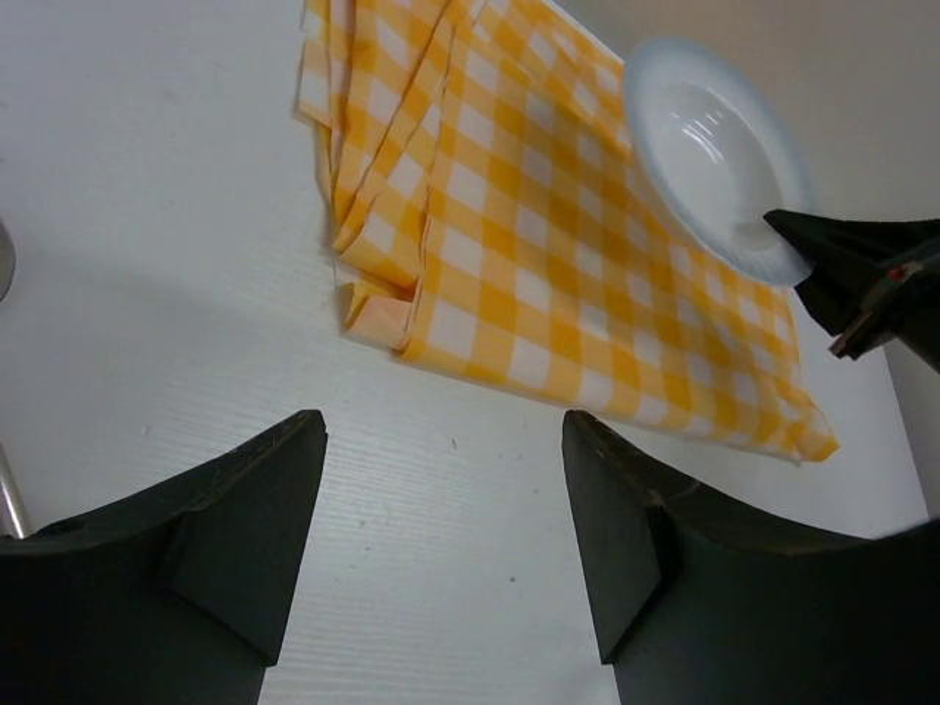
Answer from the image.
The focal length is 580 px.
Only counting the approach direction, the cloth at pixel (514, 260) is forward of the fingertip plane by 18.1cm.
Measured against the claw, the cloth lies right.
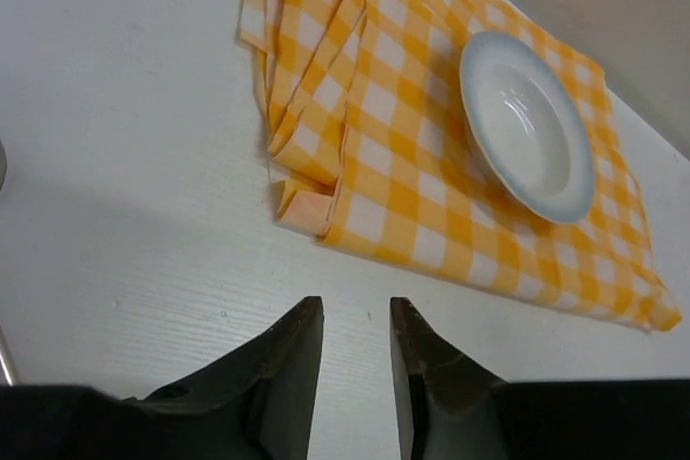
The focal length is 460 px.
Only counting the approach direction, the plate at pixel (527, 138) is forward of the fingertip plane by 28.0cm.
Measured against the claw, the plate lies right.
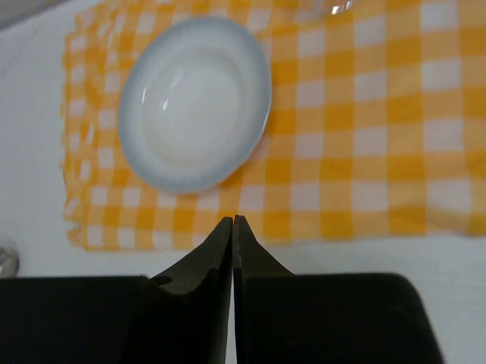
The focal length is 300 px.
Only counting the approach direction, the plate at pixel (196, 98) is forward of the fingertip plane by 20.0cm.
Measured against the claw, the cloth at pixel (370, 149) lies right.
